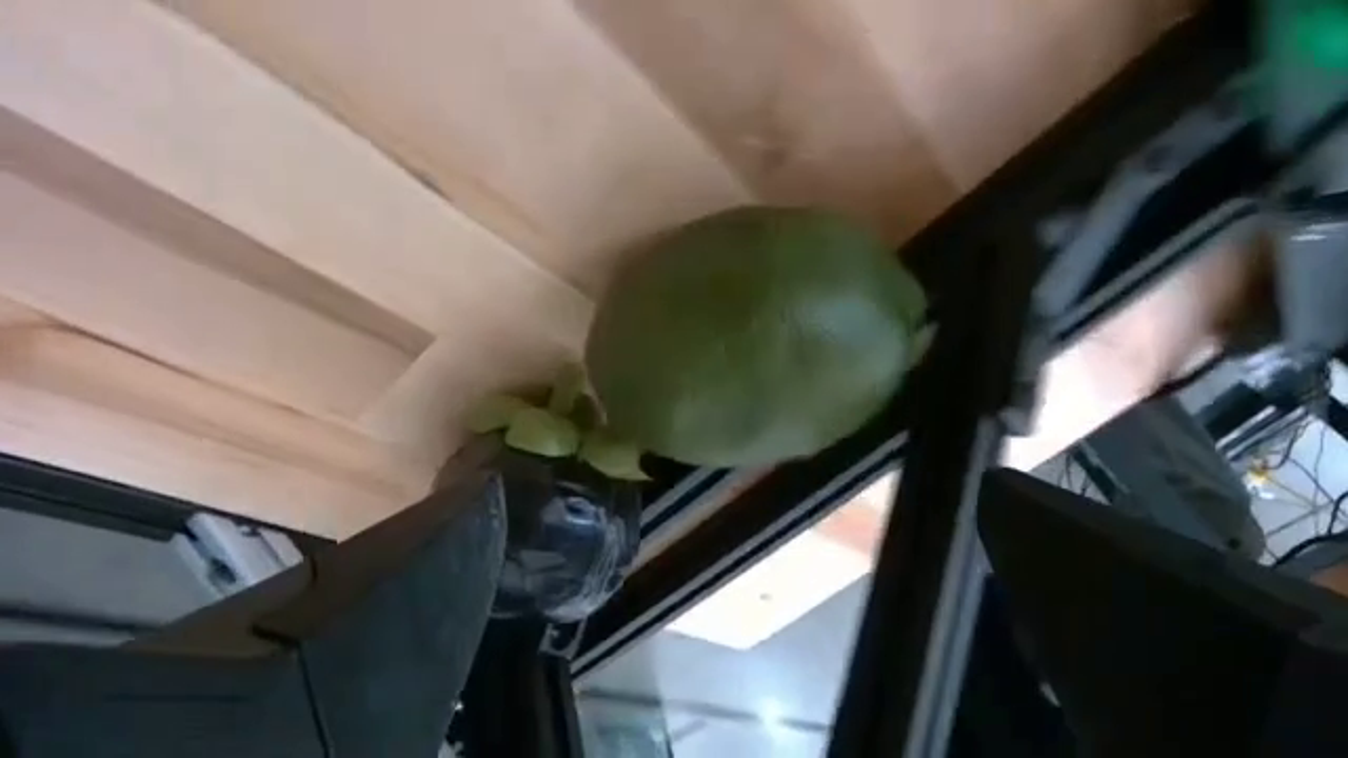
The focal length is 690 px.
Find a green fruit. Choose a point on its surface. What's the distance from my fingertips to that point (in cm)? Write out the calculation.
Where the fingertips would meet: pixel (753, 493), depth: about 10.9 cm
Green fruit: pixel (759, 333), depth: about 16.4 cm
Forward = object depth - fingertip depth = 16.4 - 10.9 = 5.5 cm
Right of the fingertips: about 0.7 cm
Down from the fingertips: about -2.9 cm
Distance = sqrt(forward^2 + right^2 + down^2) = sqrt(5.5^2 + 0.7^2 + (-2.9)^2) = 6.3 cm
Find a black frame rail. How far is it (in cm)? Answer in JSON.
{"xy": [927, 485], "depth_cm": 18.3}
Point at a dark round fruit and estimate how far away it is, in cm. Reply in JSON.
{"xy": [559, 535], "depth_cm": 18.3}
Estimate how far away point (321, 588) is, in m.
0.067
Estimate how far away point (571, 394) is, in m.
0.205
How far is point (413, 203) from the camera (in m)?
0.160
